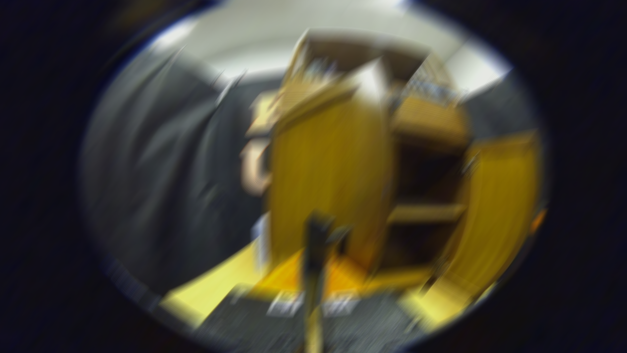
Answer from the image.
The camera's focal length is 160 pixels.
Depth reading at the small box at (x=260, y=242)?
22.3 in.

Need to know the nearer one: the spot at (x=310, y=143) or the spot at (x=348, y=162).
The spot at (x=348, y=162).

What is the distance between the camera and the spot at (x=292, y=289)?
3.0 in.

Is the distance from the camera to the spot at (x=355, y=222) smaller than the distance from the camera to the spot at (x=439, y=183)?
Yes.

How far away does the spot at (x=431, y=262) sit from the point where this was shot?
15.4 in.

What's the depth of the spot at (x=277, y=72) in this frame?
37.9 in.

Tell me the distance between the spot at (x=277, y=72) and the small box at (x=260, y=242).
52.0 in.

